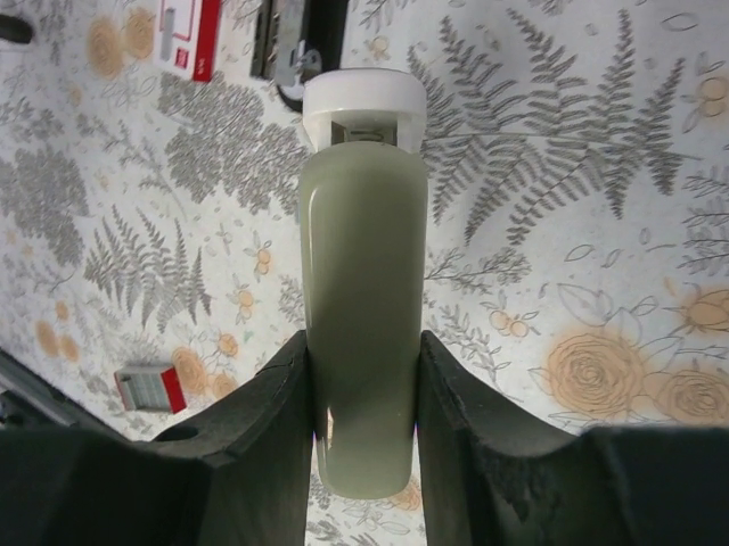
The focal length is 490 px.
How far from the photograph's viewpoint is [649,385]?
211mm

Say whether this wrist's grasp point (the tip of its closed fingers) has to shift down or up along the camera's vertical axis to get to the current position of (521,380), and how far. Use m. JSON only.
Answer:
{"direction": "down", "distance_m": 0.033}

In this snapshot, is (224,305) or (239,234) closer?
(239,234)

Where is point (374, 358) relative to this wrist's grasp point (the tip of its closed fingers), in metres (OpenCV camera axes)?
(0.002, 0.001, -0.030)

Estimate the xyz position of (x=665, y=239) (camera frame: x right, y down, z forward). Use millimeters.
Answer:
(120, -13, 195)

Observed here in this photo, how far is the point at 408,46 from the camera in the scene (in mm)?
229

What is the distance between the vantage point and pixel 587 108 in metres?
0.198

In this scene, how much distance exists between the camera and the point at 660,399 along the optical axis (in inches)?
8.28

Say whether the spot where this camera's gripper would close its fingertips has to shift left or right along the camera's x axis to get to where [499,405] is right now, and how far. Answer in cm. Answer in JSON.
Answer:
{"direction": "right", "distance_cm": 2.3}

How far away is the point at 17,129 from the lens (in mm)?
424

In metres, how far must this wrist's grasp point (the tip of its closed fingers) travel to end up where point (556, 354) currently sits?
0.121

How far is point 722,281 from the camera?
188mm

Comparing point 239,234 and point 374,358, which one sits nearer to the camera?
point 374,358

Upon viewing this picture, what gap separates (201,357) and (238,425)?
1.034 feet

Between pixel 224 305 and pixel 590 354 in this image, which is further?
pixel 224 305

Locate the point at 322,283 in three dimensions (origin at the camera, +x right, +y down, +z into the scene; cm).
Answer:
(-0.9, 0.2, 11.2)

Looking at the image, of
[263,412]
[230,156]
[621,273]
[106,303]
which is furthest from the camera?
[106,303]

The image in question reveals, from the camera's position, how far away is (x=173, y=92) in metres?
0.315

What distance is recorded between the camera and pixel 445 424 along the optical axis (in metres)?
0.076

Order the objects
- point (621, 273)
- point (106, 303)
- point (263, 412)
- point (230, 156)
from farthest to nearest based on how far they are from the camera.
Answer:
point (106, 303)
point (230, 156)
point (621, 273)
point (263, 412)

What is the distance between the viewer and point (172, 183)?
1.109 feet

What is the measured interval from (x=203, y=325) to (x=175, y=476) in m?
0.332

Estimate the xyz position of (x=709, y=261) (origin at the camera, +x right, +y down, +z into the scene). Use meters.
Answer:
(0.134, -0.005, 0.188)

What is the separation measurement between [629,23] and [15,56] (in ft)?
1.458

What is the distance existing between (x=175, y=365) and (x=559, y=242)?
1.003ft

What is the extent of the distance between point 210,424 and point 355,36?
217mm

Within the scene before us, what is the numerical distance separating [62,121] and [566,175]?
0.378 metres
